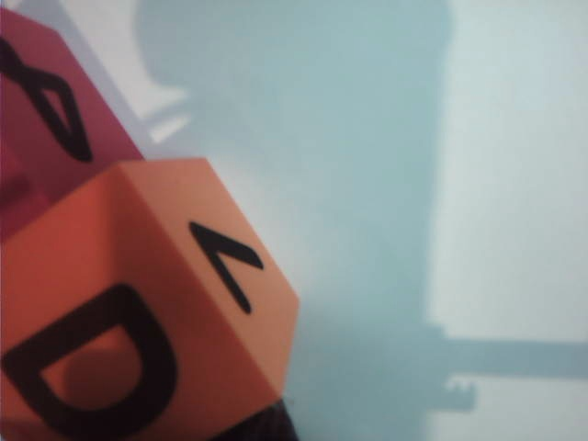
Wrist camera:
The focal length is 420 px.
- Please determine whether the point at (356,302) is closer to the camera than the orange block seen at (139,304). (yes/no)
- no
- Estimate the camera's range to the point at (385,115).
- roughly 4.5 inches
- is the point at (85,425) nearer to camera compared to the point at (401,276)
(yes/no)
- yes
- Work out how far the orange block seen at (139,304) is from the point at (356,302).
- roughly 2.8 inches
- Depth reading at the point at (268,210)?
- roughly 4.8 inches
